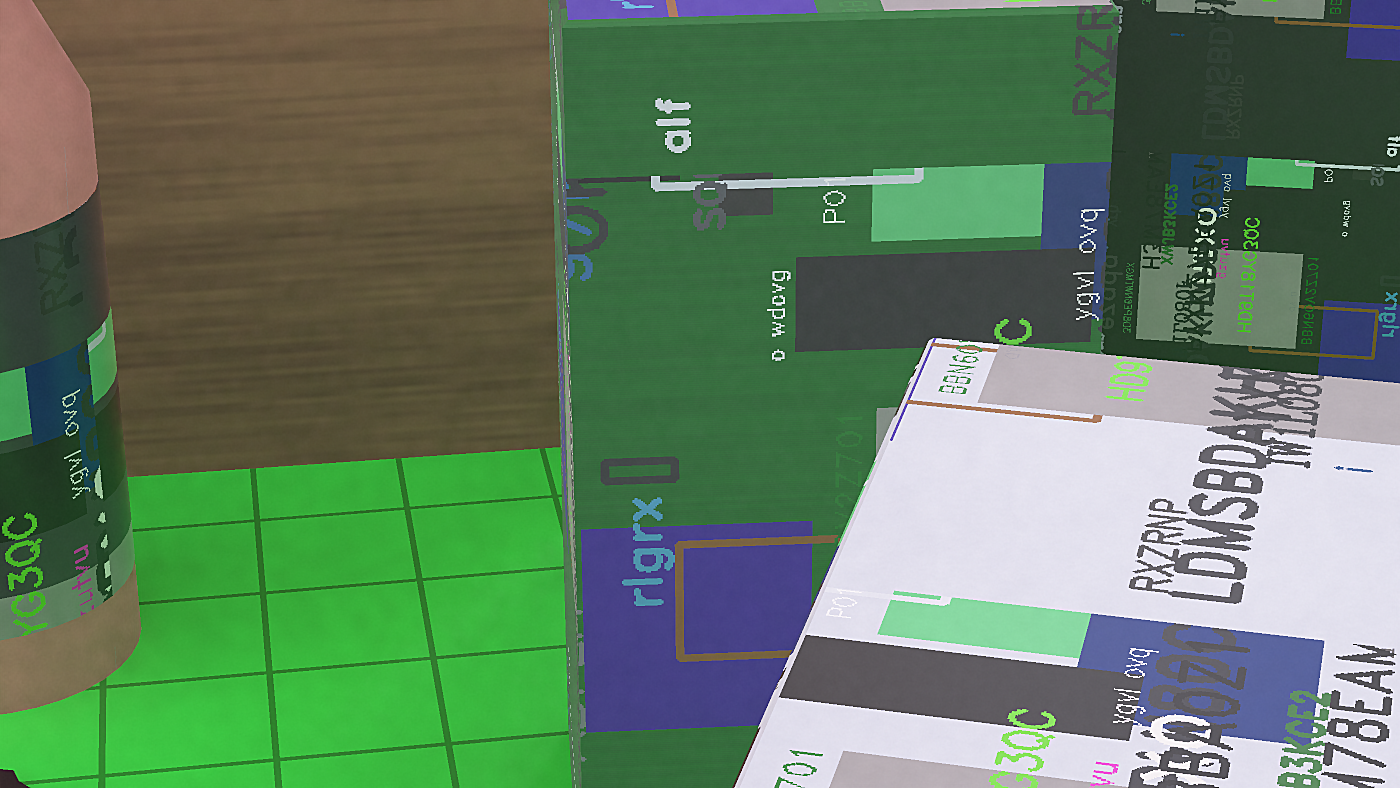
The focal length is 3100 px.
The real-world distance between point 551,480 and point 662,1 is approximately 24 cm.
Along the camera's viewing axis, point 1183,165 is 58 cm out.
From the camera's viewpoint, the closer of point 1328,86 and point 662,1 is point 662,1.
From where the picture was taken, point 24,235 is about 52 cm away.
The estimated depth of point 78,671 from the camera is 55 cm.
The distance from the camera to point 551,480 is 63 cm.
